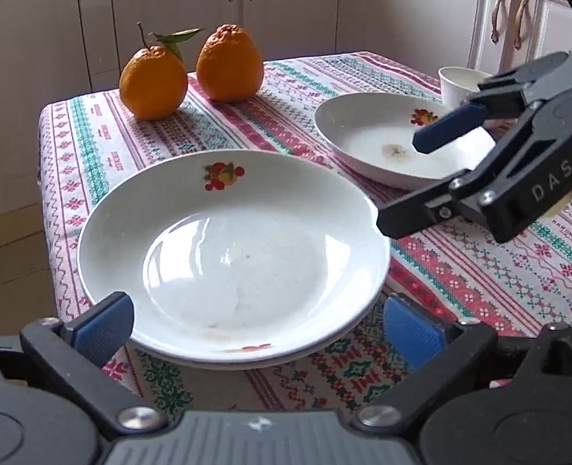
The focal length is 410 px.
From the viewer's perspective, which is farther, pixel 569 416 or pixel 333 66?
pixel 333 66

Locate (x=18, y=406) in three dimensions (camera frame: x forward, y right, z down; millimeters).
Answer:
(55, -45, 31)

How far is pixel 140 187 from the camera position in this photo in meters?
0.263

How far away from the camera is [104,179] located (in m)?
0.325

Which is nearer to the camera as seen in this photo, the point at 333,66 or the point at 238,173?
the point at 238,173

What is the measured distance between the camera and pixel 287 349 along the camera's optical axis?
0.156 meters

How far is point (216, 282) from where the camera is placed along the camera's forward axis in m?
0.237

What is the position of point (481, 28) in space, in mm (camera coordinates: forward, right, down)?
(851, 501, -497)

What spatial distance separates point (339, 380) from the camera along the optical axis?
20.2 centimetres

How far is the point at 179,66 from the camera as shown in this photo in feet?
1.350

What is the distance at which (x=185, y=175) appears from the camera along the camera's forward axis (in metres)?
0.284

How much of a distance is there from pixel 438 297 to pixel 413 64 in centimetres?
103.4

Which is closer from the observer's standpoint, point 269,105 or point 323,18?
point 269,105

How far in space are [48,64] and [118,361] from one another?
3.124 ft

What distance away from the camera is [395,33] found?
1.096 metres

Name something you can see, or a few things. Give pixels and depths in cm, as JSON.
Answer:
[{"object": "smaller white plate", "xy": [379, 144], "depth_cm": 40.1}, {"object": "white cup", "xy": [456, 86], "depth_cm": 41.9}, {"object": "tabletop", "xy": [539, 265], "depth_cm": 27.1}]

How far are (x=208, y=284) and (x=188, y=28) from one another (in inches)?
39.49

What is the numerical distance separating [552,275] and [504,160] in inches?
6.66
